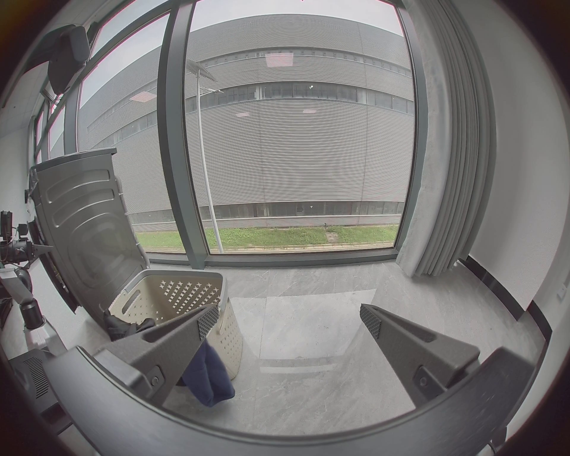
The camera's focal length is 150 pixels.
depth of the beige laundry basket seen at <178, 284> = 0.475 m
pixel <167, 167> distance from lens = 0.655 m
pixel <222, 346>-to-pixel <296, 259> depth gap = 0.676 m
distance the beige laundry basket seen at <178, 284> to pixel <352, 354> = 0.717 m
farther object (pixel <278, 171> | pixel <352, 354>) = pixel <278, 171>
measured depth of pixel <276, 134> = 0.754 m
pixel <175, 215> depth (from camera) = 0.767 m
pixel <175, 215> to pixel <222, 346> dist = 0.741 m
